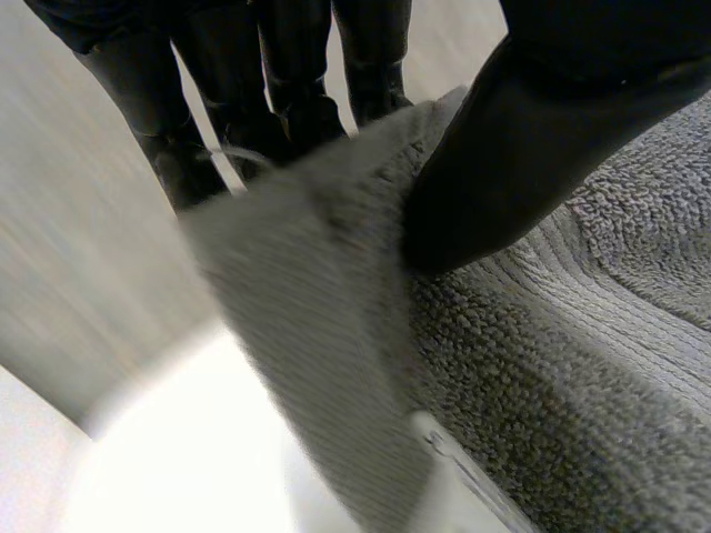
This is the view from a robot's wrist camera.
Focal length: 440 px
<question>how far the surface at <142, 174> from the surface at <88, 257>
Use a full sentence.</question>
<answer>Between the surface at <142, 174> and the surface at <88, 257>, the distance is 11.4 centimeters.</answer>
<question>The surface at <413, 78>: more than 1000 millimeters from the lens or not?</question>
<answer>No</answer>
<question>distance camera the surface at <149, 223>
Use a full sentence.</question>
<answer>The surface at <149, 223> sits 51.2 centimeters from the camera.</answer>
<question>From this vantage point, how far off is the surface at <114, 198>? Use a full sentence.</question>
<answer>Seen from the camera, the surface at <114, 198> lies at a depth of 49.0 centimeters.</answer>
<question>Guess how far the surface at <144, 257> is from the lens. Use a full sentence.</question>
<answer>From the viewpoint of this photo, the surface at <144, 257> is 52.1 centimeters away.</answer>
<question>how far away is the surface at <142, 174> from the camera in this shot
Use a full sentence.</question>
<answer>The z-distance from the camera to the surface at <142, 174> is 49.5 centimeters.</answer>
